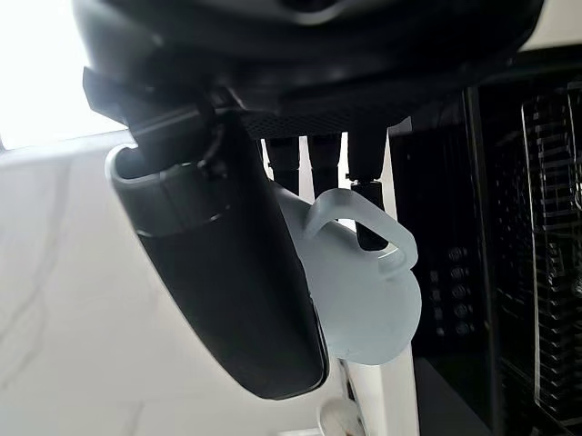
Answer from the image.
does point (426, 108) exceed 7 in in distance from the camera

yes

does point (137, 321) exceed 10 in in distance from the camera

yes

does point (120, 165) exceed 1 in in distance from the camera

yes

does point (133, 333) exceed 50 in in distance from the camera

no

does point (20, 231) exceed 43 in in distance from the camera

no

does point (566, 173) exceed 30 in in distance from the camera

no

